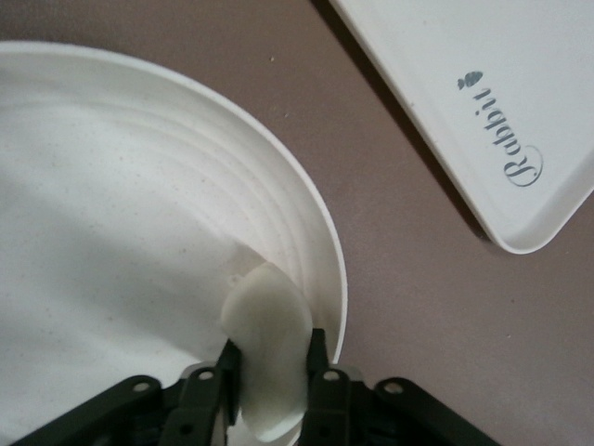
The distance between the lens and the bun seen at <267, 352> is 13.7 cm.
Measured from the camera, pixel <216, 185> is 15.0 cm away.
Of pixel <484, 280> and pixel <331, 127>, nearest the camera position is pixel <331, 127>.
The camera depth at pixel <308, 98> is 16.3 cm.
Along the optical axis, pixel <394, 360> is offset behind pixel <290, 165> by 6.8 cm.
The camera sees pixel <410, 52> at a depth of 17.3 cm.
The vector from pixel <484, 280> to the bun seen at <267, 352> has a length of 15.8 cm.
